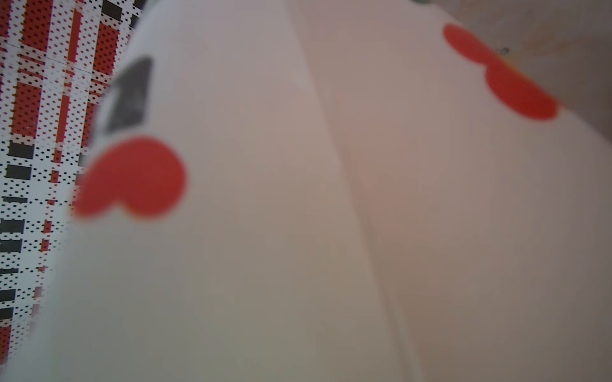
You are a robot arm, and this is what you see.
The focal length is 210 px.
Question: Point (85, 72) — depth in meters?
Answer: 0.332 meters

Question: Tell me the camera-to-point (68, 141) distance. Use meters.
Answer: 0.339 meters

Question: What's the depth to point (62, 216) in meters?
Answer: 0.357 meters

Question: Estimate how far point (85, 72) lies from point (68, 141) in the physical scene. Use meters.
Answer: 0.105 meters

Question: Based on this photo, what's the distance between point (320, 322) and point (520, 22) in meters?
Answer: 0.140 meters

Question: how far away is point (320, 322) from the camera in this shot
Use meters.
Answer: 0.048 meters

